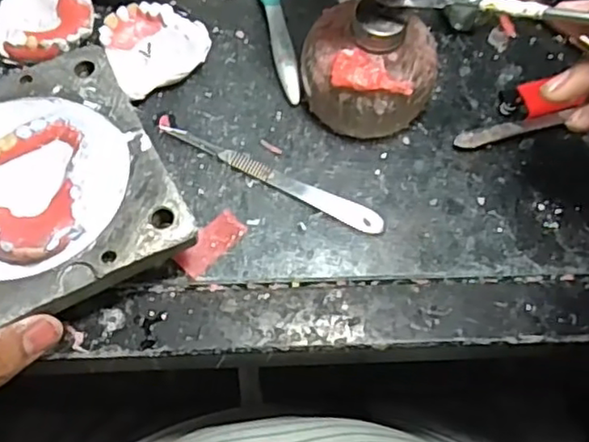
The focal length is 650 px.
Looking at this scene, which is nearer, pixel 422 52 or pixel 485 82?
pixel 422 52

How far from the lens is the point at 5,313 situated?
286mm

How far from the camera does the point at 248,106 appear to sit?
38.5cm

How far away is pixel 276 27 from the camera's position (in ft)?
1.306

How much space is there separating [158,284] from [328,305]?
0.291 feet

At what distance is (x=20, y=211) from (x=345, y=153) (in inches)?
6.97

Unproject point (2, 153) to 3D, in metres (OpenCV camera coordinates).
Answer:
(-0.145, -0.034, 0.320)

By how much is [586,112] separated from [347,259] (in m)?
0.138

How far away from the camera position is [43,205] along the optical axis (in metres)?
0.315

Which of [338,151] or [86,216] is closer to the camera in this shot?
[86,216]

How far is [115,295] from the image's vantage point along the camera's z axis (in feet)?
1.103

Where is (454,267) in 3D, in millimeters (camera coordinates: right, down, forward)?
(86, 25, 353)

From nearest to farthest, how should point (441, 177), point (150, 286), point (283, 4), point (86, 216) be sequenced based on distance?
1. point (86, 216)
2. point (150, 286)
3. point (441, 177)
4. point (283, 4)

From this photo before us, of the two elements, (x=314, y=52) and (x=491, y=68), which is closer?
(x=314, y=52)

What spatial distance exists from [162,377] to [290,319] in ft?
0.467

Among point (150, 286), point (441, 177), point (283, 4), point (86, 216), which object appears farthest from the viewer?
point (283, 4)

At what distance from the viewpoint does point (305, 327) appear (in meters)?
0.335

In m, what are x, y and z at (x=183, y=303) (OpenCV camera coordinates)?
(-0.057, 0.042, 0.337)

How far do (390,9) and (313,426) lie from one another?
0.233 m

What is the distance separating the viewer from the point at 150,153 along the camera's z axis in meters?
0.323

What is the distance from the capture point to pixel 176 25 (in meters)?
0.380

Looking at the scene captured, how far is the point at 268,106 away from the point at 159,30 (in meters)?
0.080

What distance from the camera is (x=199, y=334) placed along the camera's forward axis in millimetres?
332
